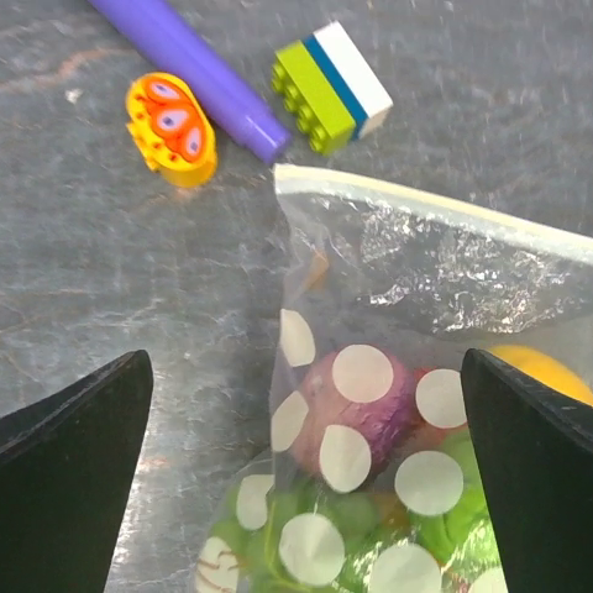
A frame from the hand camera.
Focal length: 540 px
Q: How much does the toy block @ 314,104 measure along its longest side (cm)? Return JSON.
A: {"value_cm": 6.9}
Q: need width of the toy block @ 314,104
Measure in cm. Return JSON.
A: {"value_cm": 3.3}
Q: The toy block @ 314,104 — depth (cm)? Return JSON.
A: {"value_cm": 32.7}
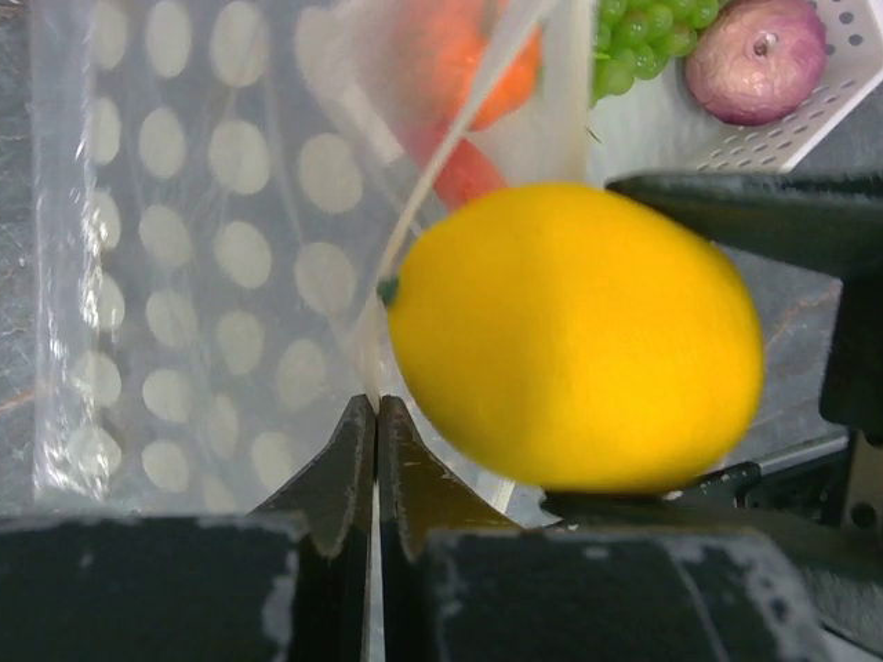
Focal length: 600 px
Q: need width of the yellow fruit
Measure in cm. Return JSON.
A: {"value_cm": 7.2}
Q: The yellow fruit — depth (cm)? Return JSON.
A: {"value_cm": 10.4}
